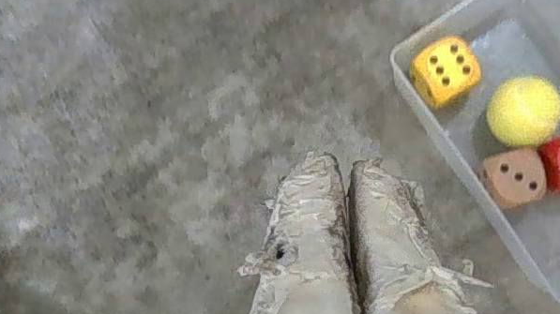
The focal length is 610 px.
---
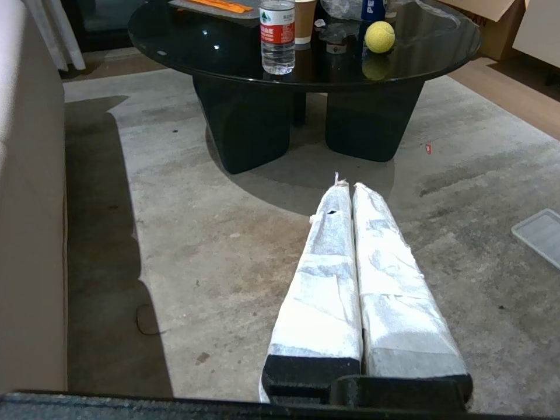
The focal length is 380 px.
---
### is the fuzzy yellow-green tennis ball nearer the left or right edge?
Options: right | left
right

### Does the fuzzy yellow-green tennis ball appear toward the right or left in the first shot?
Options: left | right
right

